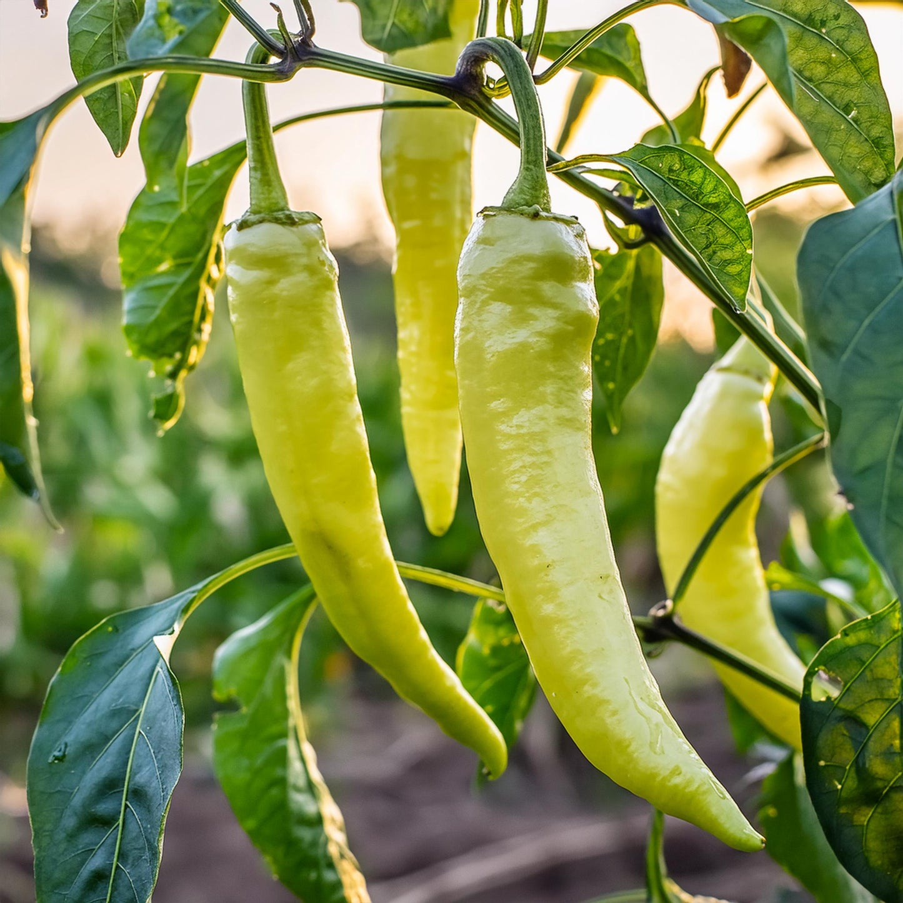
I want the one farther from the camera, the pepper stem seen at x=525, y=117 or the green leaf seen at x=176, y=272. The green leaf
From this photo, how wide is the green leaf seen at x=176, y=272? 2.9 cm
